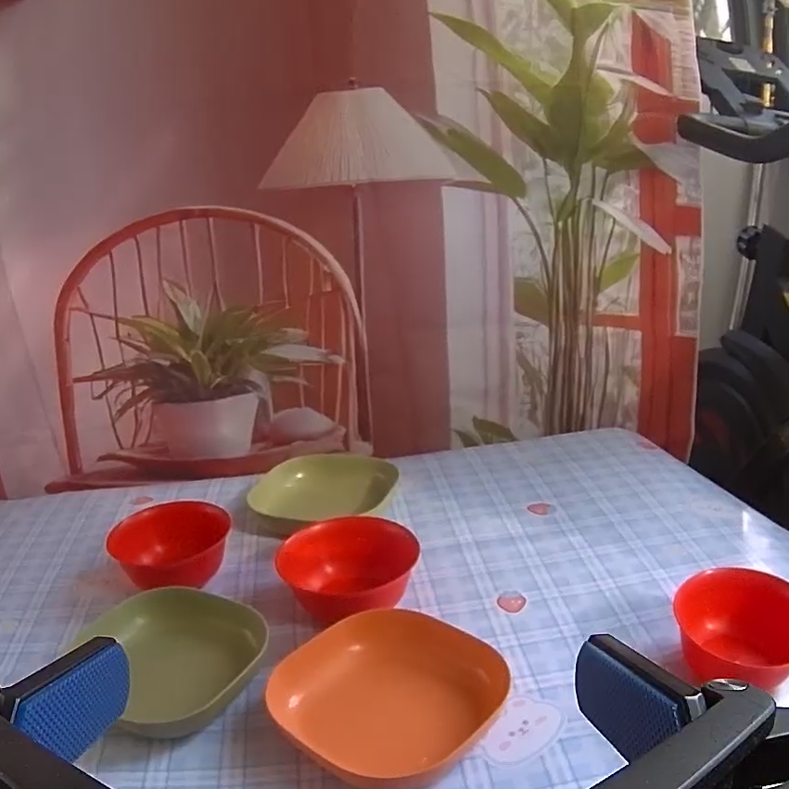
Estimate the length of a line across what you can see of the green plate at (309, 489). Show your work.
Actual size ≈ 16.1 cm
Edge pixels: (248, 503), (398, 472)
Size in the image = √((398 - 248)² + (503 - 472)²) = 153 px
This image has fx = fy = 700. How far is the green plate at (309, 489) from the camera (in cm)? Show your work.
Distance = focal length × actual size / size in the image = 700 × 16.1 / 153 = 73.7 cm
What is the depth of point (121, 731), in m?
0.458
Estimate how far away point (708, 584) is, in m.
0.474
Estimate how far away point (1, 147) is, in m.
0.724
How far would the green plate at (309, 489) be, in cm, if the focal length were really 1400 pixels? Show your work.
Distance = focal length × actual size / size in the image = 1400 × 16.1 / 153 = 147.3 cm
